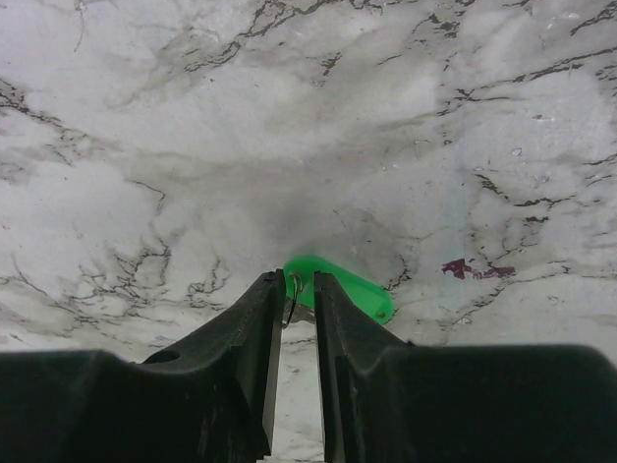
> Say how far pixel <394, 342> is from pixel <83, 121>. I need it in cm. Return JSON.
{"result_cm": 13.9}
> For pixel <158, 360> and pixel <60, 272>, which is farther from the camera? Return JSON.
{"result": "pixel <60, 272>"}
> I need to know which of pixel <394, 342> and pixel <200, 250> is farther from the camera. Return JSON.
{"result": "pixel <200, 250>"}
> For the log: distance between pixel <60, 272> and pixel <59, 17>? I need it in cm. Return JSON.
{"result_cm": 12.1}
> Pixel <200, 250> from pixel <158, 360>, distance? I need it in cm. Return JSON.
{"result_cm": 9.9}
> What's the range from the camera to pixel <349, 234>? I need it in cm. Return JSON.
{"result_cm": 14.7}
